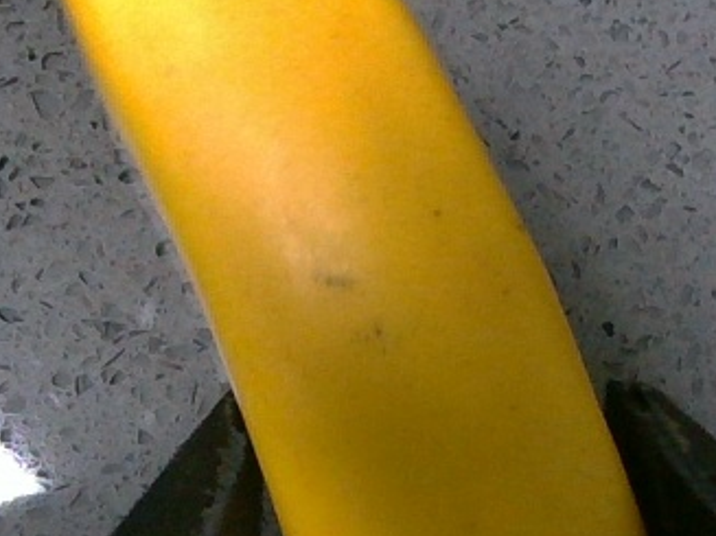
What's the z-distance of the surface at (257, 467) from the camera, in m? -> Around 0.096 metres.
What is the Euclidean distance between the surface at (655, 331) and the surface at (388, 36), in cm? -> My estimate is 6.8 centimetres.
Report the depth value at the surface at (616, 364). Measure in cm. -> It's roughly 12.3 centimetres from the lens.
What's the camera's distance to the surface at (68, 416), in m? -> The surface at (68, 416) sits about 0.110 metres away.
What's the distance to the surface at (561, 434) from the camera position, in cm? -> I'd say 7.8 centimetres.
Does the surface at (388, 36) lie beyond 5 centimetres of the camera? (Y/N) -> Y
